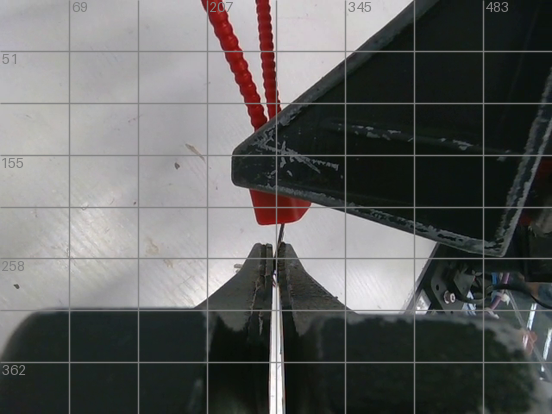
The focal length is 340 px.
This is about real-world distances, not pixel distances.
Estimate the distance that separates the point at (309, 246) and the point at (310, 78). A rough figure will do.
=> About 15 centimetres.
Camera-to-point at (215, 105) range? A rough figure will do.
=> I'd say 23 centimetres.
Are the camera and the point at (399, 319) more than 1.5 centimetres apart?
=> yes
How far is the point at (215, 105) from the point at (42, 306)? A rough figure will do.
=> Close to 16 centimetres.
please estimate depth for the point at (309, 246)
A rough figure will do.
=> Estimated at 27 centimetres.
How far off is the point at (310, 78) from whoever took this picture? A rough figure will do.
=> Maybe 29 centimetres.
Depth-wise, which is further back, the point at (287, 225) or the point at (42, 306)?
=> The farther one is the point at (287, 225).
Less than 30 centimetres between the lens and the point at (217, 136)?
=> yes
